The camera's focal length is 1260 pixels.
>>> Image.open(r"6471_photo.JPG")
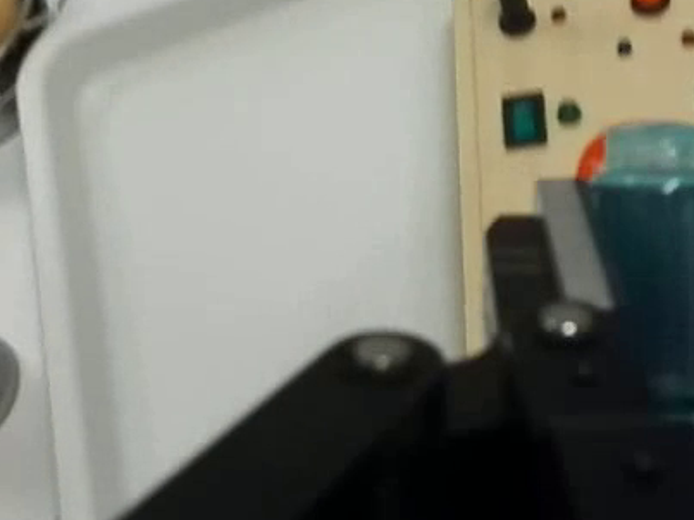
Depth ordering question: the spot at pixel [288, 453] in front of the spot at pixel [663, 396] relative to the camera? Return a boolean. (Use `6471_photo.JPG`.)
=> True
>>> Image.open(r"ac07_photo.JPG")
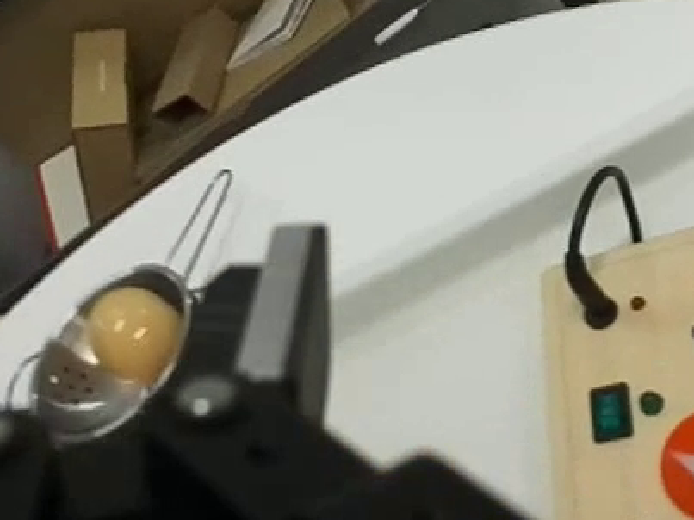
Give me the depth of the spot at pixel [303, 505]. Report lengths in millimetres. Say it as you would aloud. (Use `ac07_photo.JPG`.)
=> One hundred one millimetres
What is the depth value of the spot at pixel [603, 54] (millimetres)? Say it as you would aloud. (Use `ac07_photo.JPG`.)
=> Six hundred twenty-two millimetres
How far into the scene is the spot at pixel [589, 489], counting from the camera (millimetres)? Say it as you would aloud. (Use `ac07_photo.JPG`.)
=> Four hundred seventy-one millimetres
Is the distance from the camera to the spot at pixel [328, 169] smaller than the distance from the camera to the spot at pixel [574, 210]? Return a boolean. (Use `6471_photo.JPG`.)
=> False
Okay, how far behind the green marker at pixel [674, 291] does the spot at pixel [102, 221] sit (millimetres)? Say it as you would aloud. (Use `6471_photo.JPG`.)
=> Three hundred fifty-eight millimetres
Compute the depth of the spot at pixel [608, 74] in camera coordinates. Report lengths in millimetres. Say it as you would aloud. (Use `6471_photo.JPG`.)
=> Four hundred forty-six millimetres
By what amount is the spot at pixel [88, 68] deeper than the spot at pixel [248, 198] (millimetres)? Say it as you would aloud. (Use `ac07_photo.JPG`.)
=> Two hundred fifty-five millimetres
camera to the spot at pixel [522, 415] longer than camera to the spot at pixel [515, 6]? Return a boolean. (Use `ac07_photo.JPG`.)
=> False
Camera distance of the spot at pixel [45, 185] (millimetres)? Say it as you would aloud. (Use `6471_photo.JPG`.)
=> Four hundred ninety-eight millimetres
